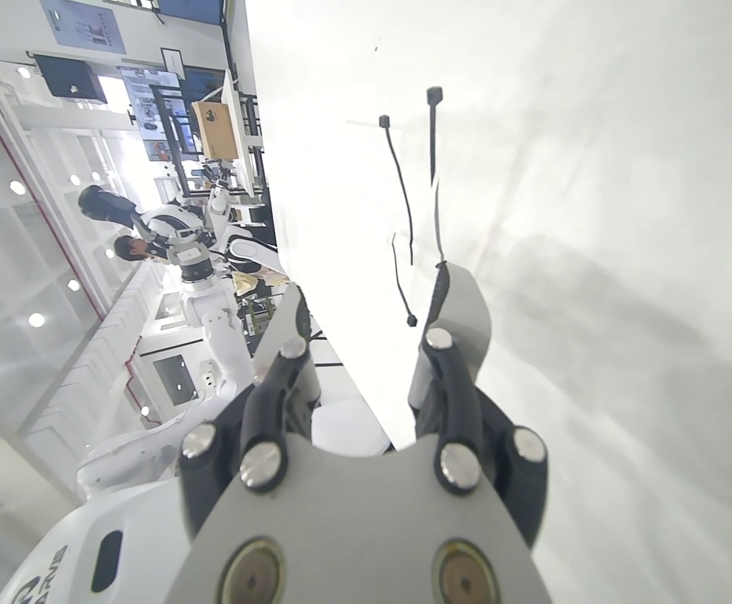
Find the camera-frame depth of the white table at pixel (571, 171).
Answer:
9.8 cm
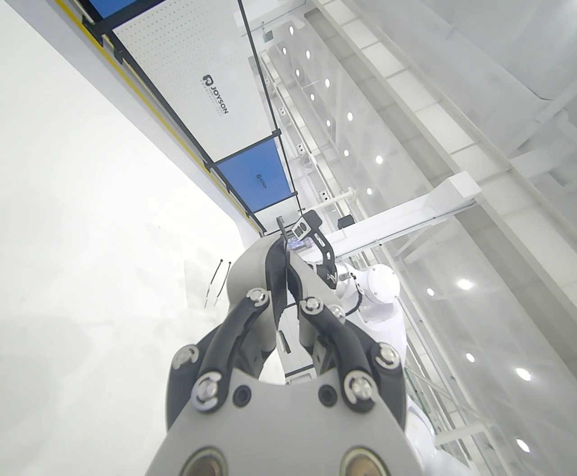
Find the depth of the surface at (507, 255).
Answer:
245.9 cm
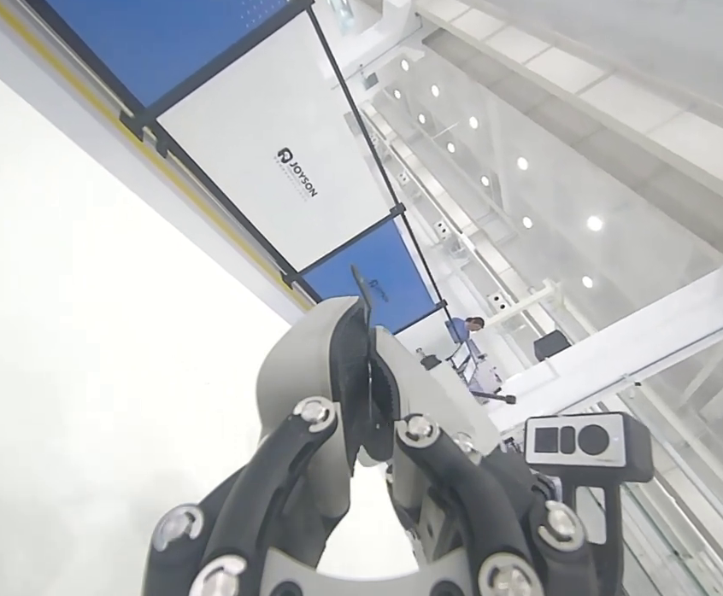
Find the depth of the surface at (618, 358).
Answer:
279.7 cm
